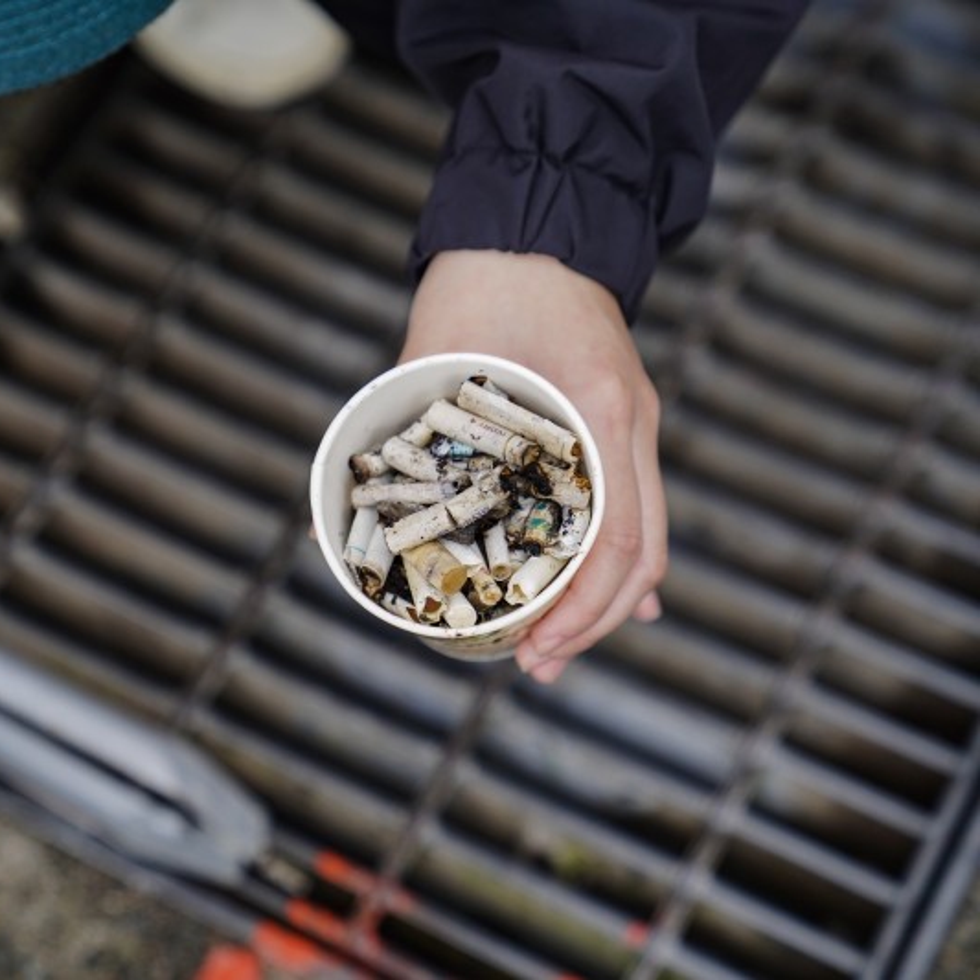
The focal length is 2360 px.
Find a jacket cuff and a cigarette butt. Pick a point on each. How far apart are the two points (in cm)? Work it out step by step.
Jacket cuff: pixel (541, 217), depth ≈ 69.6 cm
Cigarette butt: pixel (444, 517), depth ≈ 64.8 cm
Difference across the image ≈ 9.4 cm
Depth difference = 69.6 − 64.8 = 4.8 cm
Total distance = √(difference across the image² + depth difference²) = √(9.4² + 4.8²) = 10.6 cm
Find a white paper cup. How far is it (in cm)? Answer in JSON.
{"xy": [392, 420], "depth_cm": 68.1}
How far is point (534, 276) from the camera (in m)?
0.696
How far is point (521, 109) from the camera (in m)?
0.698
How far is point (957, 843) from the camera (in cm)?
86.8
